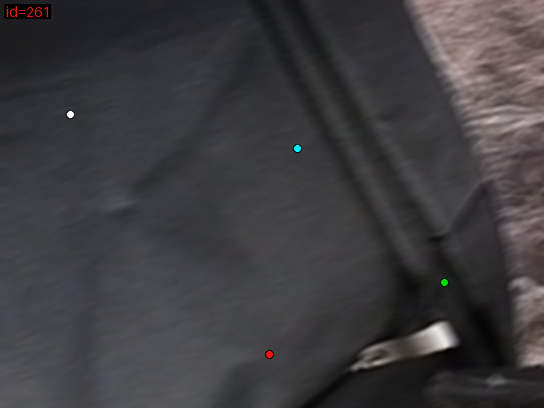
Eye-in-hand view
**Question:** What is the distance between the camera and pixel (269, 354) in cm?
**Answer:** 21.1

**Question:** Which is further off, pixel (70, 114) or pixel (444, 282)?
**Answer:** pixel (444, 282)

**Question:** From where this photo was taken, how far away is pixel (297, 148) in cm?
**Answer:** 20.6

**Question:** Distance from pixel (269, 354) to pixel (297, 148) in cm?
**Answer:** 6.1

